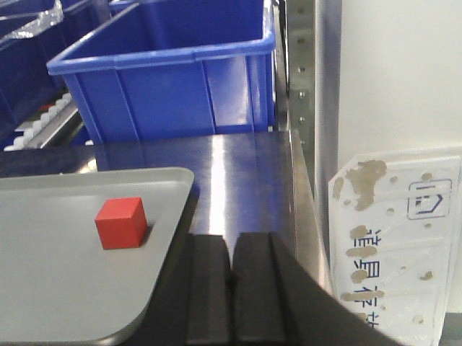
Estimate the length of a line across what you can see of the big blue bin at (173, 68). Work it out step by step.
Actual size ≈ 32.2 cm
Opposite edges: (63, 76), (272, 61)
Size in the image = sqrt((272 - 63)^2 + (76 - 61)^2) = 210 px
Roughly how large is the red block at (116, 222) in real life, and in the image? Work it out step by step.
Actual size ≈ 4.8 cm
Opposite edges: (96, 224), (146, 221)
Size in the image = sqrt((146 - 96)^2 + (224 - 221)^2) = 50 px
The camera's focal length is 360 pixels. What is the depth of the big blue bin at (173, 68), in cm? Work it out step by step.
Depth = focal length * actual size / size in the image = 360 * 32.2 / 210 = 55.2 cm
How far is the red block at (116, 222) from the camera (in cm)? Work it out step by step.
Depth = focal length * actual size / size in the image = 360 * 4.8 / 50 = 34.6 cm
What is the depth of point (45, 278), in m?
0.328
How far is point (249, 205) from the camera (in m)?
0.399
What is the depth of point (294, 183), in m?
0.431
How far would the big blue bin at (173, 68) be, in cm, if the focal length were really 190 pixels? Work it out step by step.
Depth = focal length * actual size / size in the image = 190 * 32.2 / 210 = 29.1 cm
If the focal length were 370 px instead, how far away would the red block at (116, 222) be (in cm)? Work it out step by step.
Depth = focal length * actual size / size in the image = 370 * 4.8 / 50 = 35.5 cm
